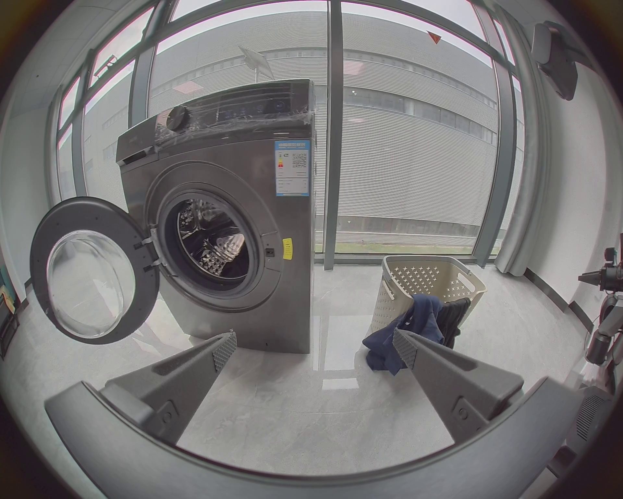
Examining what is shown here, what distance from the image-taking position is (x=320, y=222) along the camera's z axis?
3.698 feet

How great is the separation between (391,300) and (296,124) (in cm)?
55.7

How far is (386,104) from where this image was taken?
810 mm

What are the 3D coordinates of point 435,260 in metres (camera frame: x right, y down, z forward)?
(0.538, 0.049, 0.632)

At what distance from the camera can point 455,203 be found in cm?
109.3

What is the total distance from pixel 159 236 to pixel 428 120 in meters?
1.568

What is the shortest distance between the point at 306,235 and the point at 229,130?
0.274 metres

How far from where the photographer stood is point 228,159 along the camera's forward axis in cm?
30.4

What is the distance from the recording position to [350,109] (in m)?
0.841

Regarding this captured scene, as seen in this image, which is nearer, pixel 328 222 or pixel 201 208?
pixel 201 208

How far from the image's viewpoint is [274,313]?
494mm

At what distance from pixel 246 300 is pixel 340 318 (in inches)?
19.67

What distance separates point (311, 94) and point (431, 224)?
1.357m

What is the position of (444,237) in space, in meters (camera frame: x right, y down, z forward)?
(1.160, -0.101, 1.236)

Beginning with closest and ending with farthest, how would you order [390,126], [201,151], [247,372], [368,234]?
[201,151] < [247,372] < [390,126] < [368,234]

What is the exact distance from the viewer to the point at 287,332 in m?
0.540

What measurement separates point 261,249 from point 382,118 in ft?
3.612

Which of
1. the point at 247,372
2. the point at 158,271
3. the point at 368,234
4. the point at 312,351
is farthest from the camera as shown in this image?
the point at 368,234

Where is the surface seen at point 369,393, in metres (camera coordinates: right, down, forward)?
(0.205, 0.511, 0.464)

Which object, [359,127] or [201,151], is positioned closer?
[201,151]

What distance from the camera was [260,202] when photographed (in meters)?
0.347

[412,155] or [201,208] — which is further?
[412,155]

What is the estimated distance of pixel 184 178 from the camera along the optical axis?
32.9 centimetres
